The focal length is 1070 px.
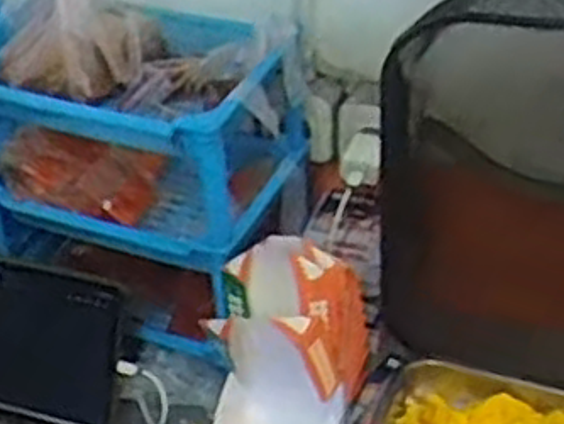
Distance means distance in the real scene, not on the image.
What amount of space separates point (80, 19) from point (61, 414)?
0.395 metres

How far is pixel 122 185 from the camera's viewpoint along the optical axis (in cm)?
111.9

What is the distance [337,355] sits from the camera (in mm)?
933

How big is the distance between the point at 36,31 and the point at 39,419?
1.278 ft

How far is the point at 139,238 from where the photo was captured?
41.13 inches

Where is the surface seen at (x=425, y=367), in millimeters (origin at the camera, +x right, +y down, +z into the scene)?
(145, 156, 1069)

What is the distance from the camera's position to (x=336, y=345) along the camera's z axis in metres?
0.924

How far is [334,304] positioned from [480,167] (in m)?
0.292

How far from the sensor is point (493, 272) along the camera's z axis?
1208 mm

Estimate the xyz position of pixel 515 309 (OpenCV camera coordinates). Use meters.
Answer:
(0.271, 0.113, 1.236)

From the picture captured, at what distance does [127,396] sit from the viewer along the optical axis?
107.2cm

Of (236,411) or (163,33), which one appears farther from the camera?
(163,33)

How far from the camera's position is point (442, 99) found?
43.07 inches

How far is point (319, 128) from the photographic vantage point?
1145mm

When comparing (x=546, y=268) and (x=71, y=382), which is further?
(x=546, y=268)

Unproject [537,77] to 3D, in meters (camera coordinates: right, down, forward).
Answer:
(0.246, -0.129, 1.048)

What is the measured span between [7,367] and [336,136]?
41.9cm

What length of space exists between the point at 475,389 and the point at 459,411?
0.089ft

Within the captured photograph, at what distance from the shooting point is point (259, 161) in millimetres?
1122

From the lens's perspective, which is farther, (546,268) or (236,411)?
(546,268)

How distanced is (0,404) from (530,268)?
0.594m
